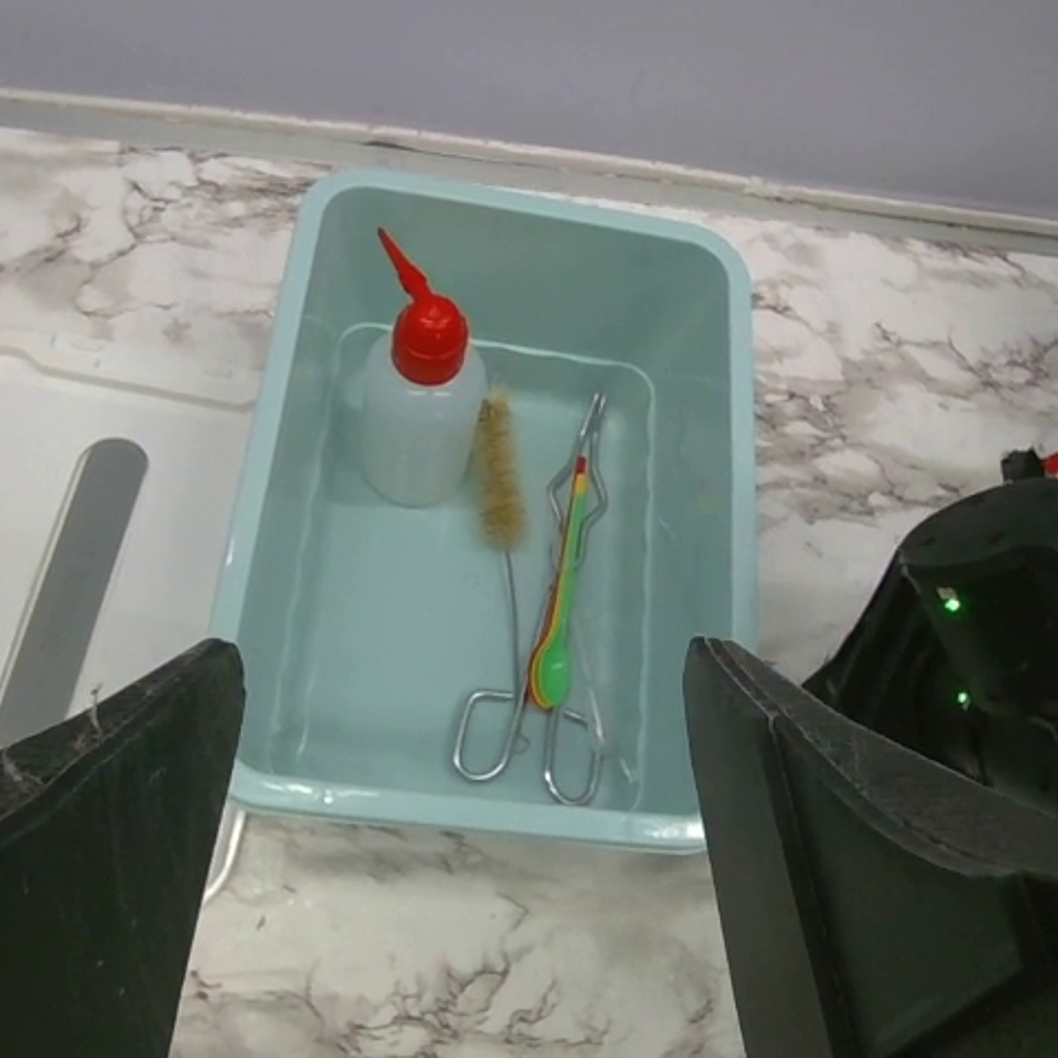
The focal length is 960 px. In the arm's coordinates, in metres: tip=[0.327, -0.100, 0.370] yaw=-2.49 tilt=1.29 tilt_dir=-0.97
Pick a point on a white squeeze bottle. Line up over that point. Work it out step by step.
White squeeze bottle: pixel (425, 378)
Spot straight below the gripper: (387, 831)
Error right in the picture ≈ 0.009 m
Error up in the picture ≈ 0.200 m
Picture right, in the arm's axes = (cos(yaw), sin(yaw)) = (cos(-2.49), sin(-2.49)) = (-0.795, -0.606)
Picture up, in the arm's axes = (-sin(yaw), cos(yaw)) = (0.606, -0.795)
Move = error right × picture right + error up × picture up = 0.009 × (-0.795, -0.606) + 0.200 × (0.606, -0.795) = (0.114, -0.164) m
Target = tip + move = (0.327, -0.100) + (0.114, -0.164) = (0.441, -0.264) m
Distance to move = √(0.114² + (-0.164)²) = 0.200 m
Lined up to begin with (within 0.02 m)? 0.200 ≥ 0.02, so no
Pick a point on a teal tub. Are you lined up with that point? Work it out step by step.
Teal tub: pixel (599, 294)
Spot straight below the gripper: (387, 831)
Error right in the picture ≈ 0.101 m
Error up in the picture ≈ 0.278 m
Picture right, in the arm's axes = (cos(yaw), sin(yaw)) = (cos(-2.49), sin(-2.49)) = (-0.795, -0.606)
Picture up, in the arm's axes = (-sin(yaw), cos(yaw)) = (0.606, -0.795)
Move = error right × picture right + error up × picture up = 0.101 × (-0.795, -0.606) + 0.278 × (0.606, -0.795) = (0.088, -0.282) m
Target = tip + move = (0.327, -0.100) + (0.088, -0.282) = (0.415, -0.382) m
Distance to move = √(0.088² + (-0.282)²) = 0.295 m
Lined up (within 0.02 m)? 0.295 ≥ 0.02, so no
